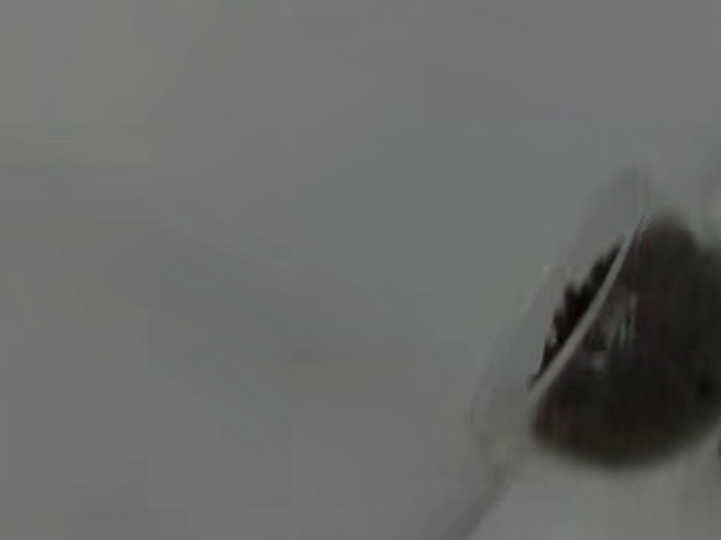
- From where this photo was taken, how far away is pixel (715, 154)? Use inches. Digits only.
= 21.9
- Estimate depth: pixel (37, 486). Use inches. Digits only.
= 25.3
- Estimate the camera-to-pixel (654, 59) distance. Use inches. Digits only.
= 21.5
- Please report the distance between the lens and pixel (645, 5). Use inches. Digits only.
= 21.2
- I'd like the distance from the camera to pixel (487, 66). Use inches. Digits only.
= 21.8
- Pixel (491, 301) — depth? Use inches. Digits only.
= 23.2
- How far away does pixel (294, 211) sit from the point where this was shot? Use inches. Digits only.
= 23.0
